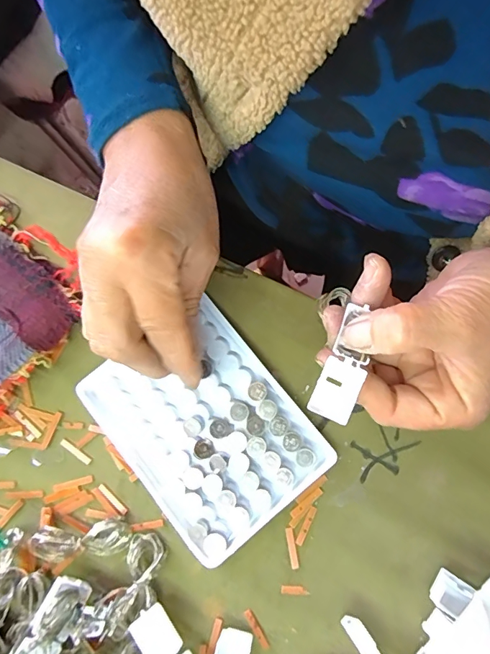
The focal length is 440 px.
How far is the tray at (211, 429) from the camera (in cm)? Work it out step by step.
Edge pixels: (104, 361), (250, 539)
Real size ≈ 13.2 cm
Size in the image = √((250 - 104)² + (539 - 361)²) = 230 px
Distance from the camera = focal length · real size / size in the image = 440 · 13.2 / 230 = 25.3 cm
